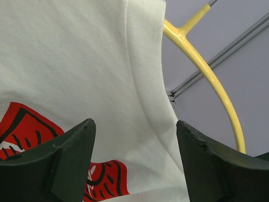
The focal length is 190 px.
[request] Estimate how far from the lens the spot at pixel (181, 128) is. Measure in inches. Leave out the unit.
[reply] 5.5
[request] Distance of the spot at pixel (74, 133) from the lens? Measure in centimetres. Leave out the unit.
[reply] 11.4
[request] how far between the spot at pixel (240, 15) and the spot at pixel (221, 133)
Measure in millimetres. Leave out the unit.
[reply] 424
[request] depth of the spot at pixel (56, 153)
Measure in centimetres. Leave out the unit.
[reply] 8.5
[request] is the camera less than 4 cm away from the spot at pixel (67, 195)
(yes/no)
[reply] no
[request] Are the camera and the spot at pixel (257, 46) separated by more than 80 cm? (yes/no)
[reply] no
